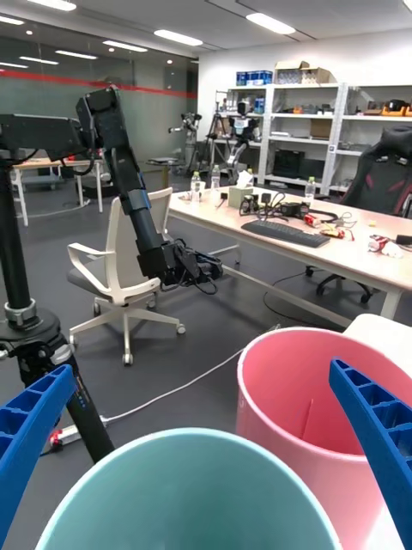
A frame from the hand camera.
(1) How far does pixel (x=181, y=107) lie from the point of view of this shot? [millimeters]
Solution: 7707 mm.
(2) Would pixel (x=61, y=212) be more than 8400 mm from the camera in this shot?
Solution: No.
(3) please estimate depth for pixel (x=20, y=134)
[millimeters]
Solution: 405 mm.
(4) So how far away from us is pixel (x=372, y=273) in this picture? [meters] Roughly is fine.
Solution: 1.33 m.
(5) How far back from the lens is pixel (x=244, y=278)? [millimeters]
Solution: 2782 mm.
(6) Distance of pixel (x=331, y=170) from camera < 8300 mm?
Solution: Yes.
